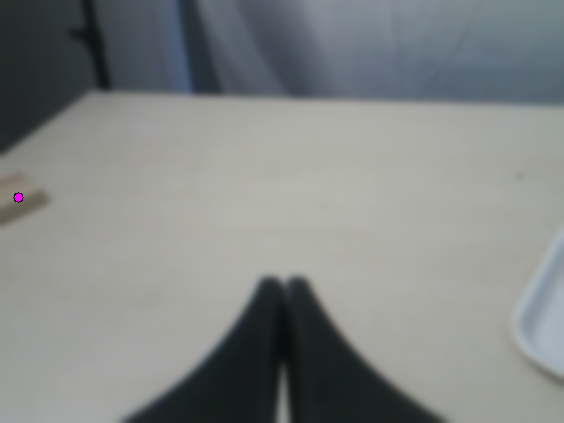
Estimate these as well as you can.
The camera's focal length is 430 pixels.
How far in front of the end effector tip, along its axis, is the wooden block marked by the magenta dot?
0.30 metres
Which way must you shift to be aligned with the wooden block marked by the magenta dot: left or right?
left
